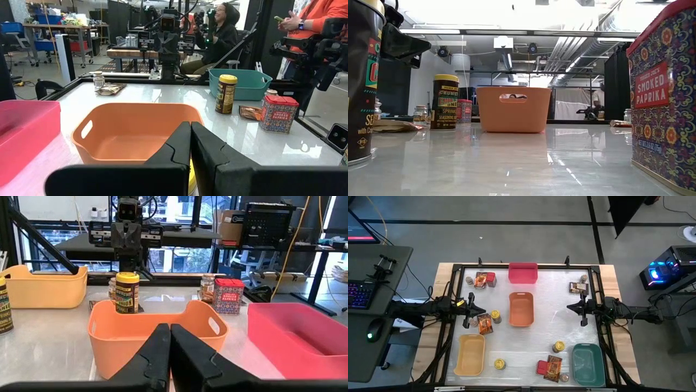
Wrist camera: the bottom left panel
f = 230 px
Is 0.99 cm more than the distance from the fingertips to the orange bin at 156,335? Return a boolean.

false

